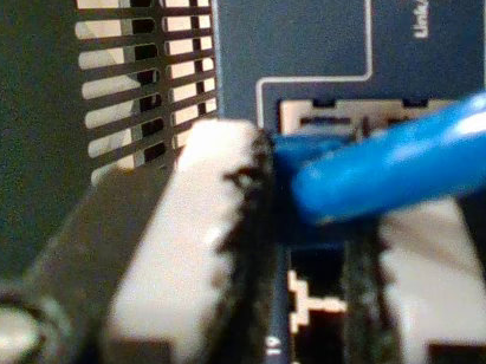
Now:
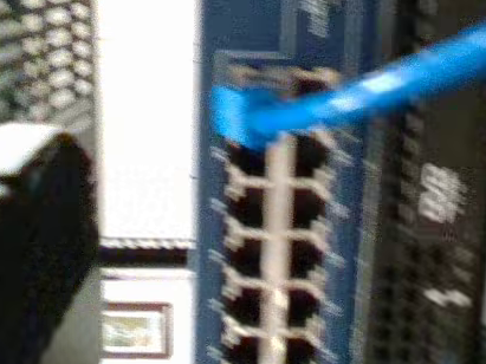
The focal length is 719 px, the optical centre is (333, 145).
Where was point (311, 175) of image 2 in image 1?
hidden
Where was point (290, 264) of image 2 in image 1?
out of view
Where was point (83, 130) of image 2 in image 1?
hidden
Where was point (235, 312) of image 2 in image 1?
out of view
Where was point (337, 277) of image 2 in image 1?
out of view
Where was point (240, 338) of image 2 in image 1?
out of view
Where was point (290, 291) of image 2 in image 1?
out of view
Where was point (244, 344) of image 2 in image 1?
out of view
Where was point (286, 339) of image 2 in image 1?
out of view
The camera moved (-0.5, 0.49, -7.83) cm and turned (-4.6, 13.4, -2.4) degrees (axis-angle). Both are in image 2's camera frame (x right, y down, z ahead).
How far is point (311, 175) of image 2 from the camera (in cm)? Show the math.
Match in image 1: hidden, so can't triangulate
Depth by eye: about 18.3 cm
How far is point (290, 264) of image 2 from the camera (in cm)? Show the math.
Match in image 1: out of view, so can't triangulate
Depth by eye: about 19.0 cm
